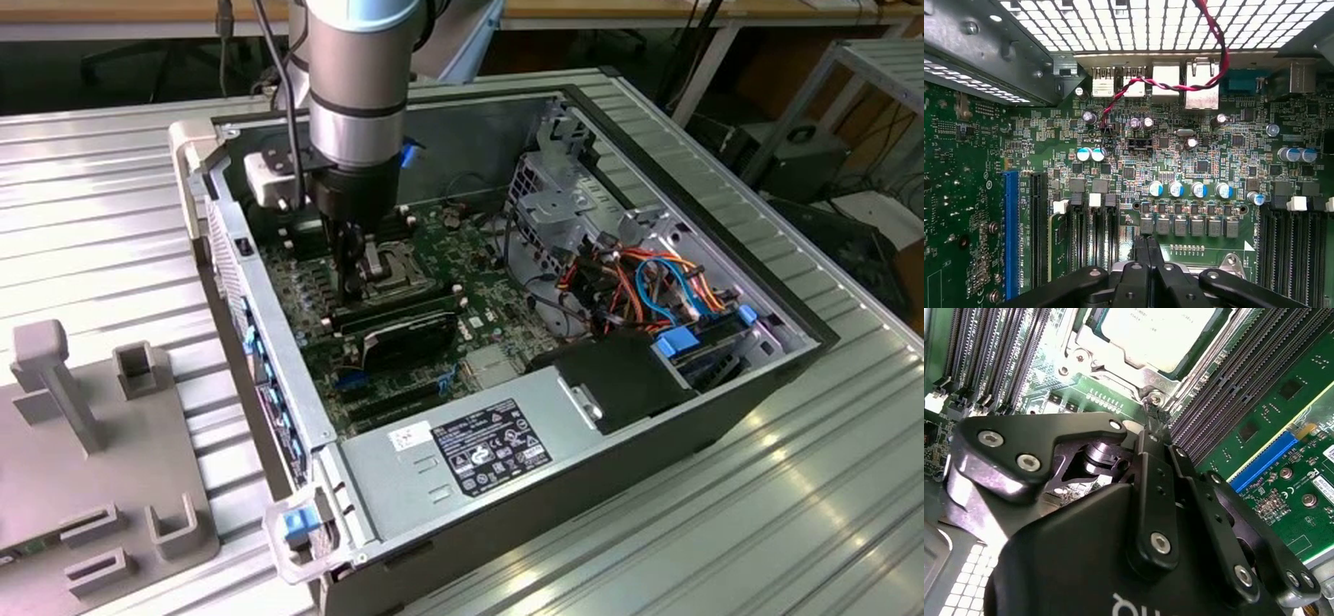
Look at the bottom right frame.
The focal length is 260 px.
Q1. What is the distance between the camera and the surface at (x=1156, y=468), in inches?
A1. 4.0 in.

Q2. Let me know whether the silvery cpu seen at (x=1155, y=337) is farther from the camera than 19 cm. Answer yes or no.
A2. No.

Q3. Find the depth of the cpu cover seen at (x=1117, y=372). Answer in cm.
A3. 13.2 cm.

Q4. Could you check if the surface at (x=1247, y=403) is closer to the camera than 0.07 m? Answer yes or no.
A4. No.

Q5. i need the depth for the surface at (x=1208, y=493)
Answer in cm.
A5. 10.2 cm.

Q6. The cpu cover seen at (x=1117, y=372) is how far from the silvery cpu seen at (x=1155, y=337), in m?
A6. 0.025 m.

